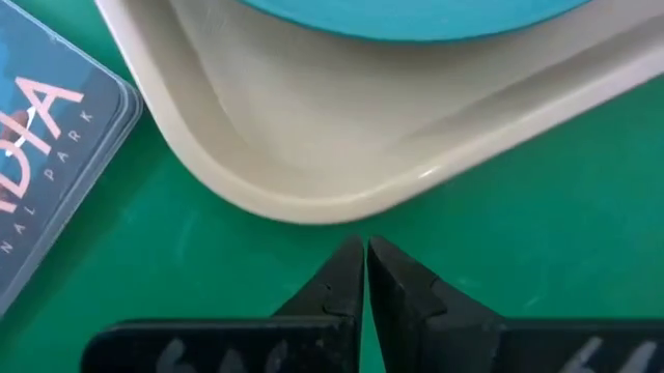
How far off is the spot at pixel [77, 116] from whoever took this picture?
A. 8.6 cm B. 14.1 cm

B

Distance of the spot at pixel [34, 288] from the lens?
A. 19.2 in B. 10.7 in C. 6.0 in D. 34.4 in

C

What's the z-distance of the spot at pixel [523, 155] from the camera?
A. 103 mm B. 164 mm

B

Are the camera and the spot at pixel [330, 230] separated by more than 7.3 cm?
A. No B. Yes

B

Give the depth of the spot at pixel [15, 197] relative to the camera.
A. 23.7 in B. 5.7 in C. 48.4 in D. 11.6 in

B

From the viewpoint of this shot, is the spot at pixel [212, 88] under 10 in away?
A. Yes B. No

A

